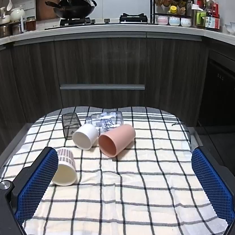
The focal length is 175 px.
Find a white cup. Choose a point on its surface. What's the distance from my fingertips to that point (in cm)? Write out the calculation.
Where the fingertips would meet: at (126, 148), depth ≈ 12.9 cm
White cup: at (85, 136), depth ≈ 49.6 cm
Ahead = object depth − fingertip depth = 49.6 − 12.9 = 36.7 cm
Right of the fingertips ≈ -11.4 cm
Down from the fingertips ≈ 6.9 cm
Straight-line distance = √(ahead² + right² + down²) = √(36.7² + (-11.4)² + 6.9²) = 39.0 cm
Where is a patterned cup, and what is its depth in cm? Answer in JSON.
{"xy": [65, 171], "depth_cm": 37.6}
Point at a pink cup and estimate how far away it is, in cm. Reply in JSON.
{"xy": [116, 139], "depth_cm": 47.4}
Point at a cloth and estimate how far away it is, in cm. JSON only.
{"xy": [122, 202], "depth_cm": 35.1}
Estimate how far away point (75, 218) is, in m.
0.303
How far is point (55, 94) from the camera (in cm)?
119.3
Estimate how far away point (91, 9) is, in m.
1.189
